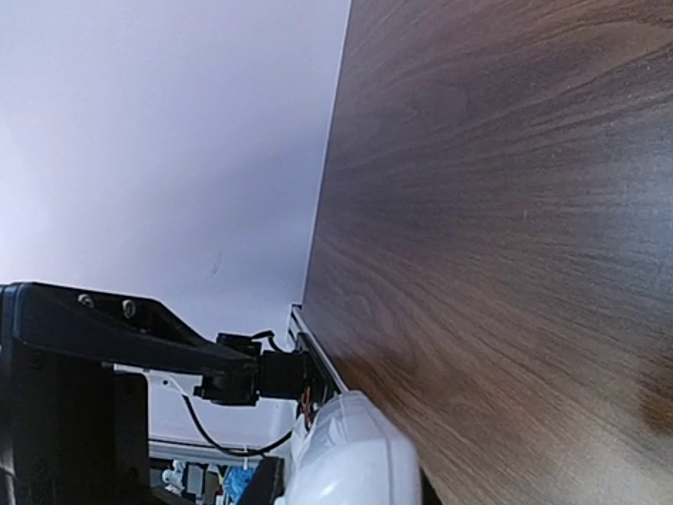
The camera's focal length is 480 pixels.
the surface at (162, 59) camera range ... 708 mm
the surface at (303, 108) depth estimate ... 768 mm
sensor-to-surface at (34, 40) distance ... 652 mm
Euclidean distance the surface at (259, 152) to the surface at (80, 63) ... 346 mm
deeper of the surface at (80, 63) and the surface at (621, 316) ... The surface at (80, 63)
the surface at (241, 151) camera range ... 760 mm
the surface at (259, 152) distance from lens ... 767 mm
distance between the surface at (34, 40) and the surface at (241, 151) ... 420 mm
